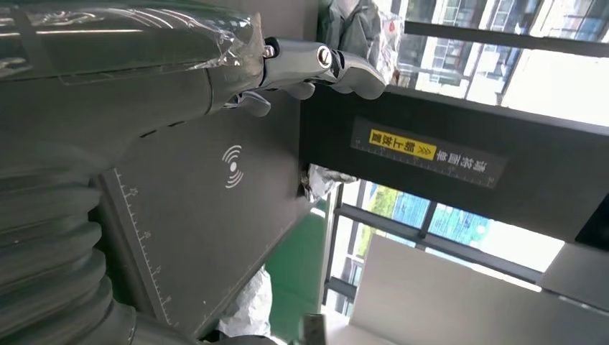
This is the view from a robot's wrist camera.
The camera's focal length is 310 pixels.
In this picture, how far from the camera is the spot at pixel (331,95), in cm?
44.9 centimeters or so.

